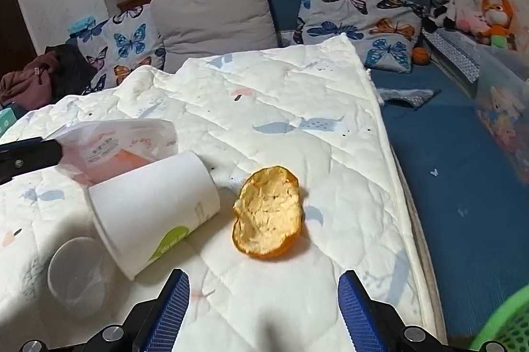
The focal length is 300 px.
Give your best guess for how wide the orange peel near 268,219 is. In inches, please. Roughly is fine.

about 2 inches

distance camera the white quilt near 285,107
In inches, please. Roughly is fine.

about 13 inches

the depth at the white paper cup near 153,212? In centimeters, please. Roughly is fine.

about 18 centimeters

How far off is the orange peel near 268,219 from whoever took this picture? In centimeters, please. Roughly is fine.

about 20 centimeters

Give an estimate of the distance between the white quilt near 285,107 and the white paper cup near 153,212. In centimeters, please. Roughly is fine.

about 21 centimeters

